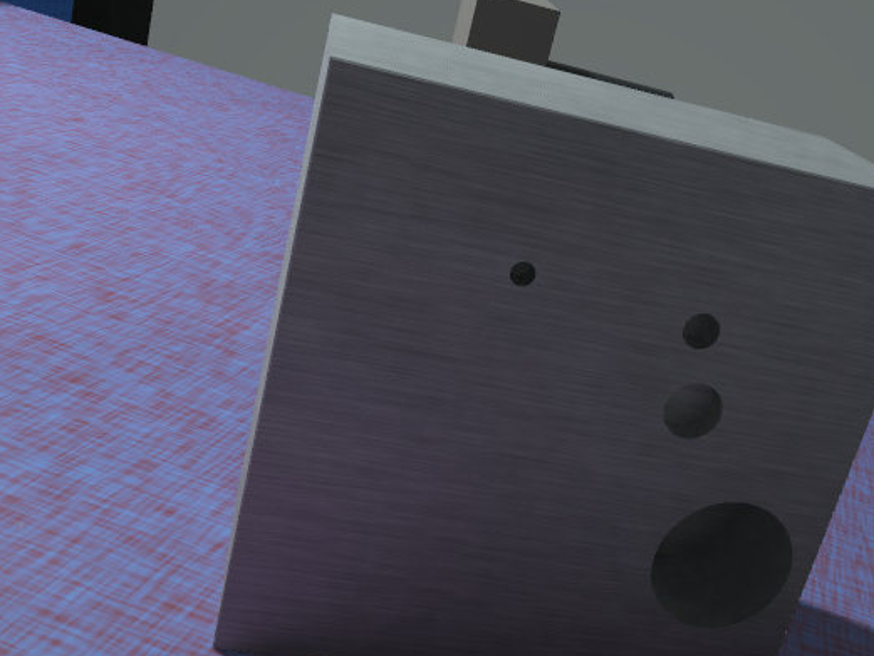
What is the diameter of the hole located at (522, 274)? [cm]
0.6
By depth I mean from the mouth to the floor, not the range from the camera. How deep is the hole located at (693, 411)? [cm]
0.8
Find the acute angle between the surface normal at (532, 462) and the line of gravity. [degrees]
90
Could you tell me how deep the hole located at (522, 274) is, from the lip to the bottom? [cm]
0.8
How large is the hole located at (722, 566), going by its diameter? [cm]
3.7
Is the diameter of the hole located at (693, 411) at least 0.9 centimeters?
yes
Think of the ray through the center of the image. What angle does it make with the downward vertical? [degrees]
70
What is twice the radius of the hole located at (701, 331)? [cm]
0.9
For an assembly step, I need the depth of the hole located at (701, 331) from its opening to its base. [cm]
0.8
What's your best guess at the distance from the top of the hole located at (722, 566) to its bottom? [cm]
3.5
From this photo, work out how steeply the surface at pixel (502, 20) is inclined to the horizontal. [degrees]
90
